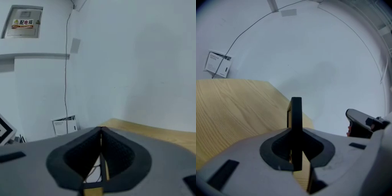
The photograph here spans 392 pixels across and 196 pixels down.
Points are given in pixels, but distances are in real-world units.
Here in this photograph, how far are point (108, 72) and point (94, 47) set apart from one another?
0.298 meters

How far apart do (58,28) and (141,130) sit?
1.362 m

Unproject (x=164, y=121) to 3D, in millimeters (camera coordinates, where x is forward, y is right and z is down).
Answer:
(376, 334, 129)

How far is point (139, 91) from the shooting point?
1.522 ft

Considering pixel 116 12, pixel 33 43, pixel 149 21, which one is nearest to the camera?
pixel 149 21

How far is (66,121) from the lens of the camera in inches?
37.50

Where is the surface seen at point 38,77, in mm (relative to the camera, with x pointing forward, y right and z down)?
(844, -665, -209)

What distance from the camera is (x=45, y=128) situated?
0.913 metres

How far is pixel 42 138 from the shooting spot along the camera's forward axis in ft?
2.938

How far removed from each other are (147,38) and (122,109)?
46.9 centimetres

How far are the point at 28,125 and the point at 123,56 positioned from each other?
3.716 ft

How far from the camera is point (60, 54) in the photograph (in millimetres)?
910

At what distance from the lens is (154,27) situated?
29.5cm

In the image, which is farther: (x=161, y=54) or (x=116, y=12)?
(x=116, y=12)

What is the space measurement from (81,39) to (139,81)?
0.865m

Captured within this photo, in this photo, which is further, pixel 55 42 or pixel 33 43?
pixel 55 42

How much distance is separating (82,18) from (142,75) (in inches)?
40.37

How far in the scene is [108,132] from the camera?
10.1 centimetres

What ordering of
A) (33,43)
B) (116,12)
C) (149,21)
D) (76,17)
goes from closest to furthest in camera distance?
(149,21), (116,12), (33,43), (76,17)

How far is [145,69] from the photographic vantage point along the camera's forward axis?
404 millimetres

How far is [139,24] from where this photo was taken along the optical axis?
34.9cm

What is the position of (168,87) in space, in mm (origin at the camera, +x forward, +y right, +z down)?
(332, 329, -40)

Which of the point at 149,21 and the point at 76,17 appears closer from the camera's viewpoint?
the point at 149,21
